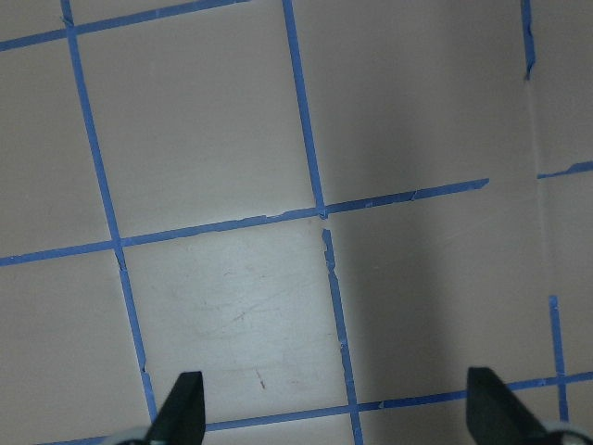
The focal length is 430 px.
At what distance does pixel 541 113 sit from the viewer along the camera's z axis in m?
0.46

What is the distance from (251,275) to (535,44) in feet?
1.29

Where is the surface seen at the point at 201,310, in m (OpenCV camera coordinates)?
(-0.121, 0.104, 0.512)

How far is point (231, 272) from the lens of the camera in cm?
50.3

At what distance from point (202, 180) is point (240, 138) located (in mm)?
64

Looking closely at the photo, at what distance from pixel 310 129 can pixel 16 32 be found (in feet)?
1.11

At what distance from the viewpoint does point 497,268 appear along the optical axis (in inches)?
19.17

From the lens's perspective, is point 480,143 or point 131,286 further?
point 131,286

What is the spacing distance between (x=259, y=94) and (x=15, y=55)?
273 millimetres

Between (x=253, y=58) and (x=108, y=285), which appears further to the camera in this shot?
(x=108, y=285)

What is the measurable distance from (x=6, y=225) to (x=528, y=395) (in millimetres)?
644

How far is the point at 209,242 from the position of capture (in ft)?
1.64

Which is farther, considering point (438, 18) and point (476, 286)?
point (476, 286)

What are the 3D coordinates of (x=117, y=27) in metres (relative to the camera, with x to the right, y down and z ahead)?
(-0.200, -0.208, 0.463)

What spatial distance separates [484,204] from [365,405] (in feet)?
0.90

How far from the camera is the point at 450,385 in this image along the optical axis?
511mm

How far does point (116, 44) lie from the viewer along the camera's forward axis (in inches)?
18.35

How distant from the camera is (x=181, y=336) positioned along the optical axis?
20.41 inches

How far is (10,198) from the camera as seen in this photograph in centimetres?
50.1

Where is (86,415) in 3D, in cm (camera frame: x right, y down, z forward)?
(-27.2, 24.2, 54.0)

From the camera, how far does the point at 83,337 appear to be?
524 millimetres
